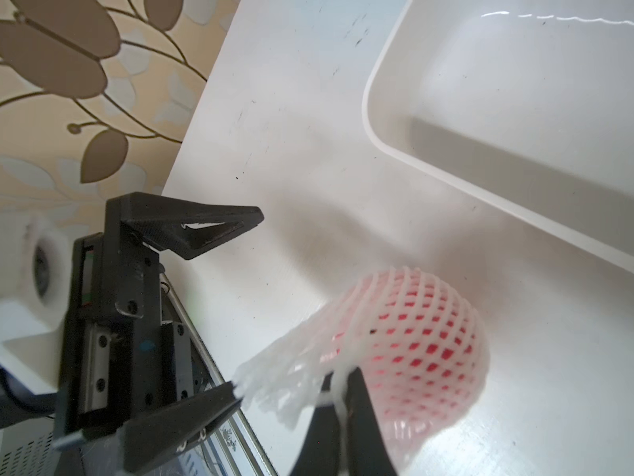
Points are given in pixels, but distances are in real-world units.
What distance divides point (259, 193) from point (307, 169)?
82 mm

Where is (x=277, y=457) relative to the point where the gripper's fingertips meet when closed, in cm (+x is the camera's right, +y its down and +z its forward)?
(-5.1, 17.2, 20.1)

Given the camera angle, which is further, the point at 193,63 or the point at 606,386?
the point at 193,63

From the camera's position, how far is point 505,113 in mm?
197

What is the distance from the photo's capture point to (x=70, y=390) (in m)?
0.145

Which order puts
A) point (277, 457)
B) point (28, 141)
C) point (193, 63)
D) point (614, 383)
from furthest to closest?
point (193, 63)
point (28, 141)
point (277, 457)
point (614, 383)

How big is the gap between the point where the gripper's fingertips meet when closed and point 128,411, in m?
0.125

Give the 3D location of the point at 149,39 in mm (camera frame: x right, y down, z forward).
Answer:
(-300, -335, 505)

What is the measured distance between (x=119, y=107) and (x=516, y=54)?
62.6cm

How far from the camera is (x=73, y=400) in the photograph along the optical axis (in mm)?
144

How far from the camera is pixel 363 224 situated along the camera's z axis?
263 millimetres

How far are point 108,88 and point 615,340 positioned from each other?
72.4 centimetres

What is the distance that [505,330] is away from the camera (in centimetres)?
18.3

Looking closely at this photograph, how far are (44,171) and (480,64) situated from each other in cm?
68.4

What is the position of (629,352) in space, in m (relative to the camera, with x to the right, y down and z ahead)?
(0.188, 0.065, 0.145)

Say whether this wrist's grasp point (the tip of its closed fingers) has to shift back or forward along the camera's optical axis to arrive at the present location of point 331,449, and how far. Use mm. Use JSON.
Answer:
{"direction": "back", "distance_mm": 32}

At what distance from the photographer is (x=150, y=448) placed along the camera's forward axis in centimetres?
13.0

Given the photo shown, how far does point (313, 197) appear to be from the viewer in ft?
1.004

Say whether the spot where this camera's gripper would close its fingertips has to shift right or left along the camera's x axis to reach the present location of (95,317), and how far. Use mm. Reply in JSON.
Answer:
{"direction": "left", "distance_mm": 129}

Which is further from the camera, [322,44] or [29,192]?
[29,192]

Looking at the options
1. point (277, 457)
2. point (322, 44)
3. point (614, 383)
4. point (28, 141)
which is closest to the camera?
point (614, 383)

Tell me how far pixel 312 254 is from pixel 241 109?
25.9 centimetres

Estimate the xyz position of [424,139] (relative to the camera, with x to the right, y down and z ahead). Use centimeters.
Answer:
(9.9, -8.4, 23.4)

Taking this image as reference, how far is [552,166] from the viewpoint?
0.174 m

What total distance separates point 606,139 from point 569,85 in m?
0.045

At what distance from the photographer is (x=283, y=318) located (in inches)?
12.25

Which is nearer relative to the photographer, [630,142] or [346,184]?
[630,142]
